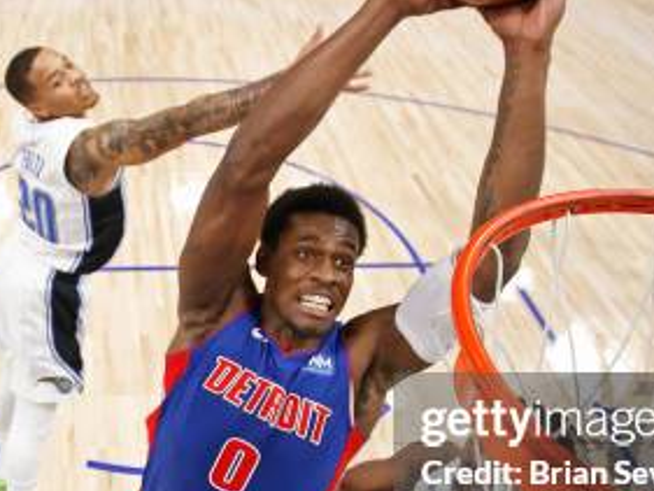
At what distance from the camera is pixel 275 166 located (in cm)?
157

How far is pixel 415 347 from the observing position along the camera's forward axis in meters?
1.83

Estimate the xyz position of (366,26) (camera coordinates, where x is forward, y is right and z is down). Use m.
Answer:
(1.51, 0.06, -0.37)

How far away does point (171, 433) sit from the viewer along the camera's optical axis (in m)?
1.90

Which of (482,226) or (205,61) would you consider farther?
(205,61)

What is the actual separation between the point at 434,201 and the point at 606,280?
1145mm

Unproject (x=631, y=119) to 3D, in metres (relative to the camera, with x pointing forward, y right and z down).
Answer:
(6.99, 2.32, -0.95)

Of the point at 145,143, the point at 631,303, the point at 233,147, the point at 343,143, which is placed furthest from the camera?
the point at 343,143

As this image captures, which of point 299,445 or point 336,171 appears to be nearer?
point 299,445

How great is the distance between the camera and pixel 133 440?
3726 millimetres

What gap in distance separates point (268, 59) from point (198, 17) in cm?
111

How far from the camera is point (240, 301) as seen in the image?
1.88 meters

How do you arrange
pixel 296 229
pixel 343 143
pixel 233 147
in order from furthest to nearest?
pixel 343 143 > pixel 296 229 > pixel 233 147

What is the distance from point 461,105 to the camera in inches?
272

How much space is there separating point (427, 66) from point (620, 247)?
9.12 ft

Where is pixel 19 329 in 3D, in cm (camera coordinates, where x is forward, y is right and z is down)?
(295, -105, 29)

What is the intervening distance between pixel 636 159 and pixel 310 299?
5155mm

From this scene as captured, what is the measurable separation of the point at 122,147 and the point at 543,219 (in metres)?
1.37

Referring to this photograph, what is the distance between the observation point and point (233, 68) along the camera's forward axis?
706cm

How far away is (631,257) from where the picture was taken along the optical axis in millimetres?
5381

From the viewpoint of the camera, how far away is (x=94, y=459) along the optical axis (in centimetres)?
362

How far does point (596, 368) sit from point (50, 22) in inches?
218

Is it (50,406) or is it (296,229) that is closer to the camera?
(296,229)
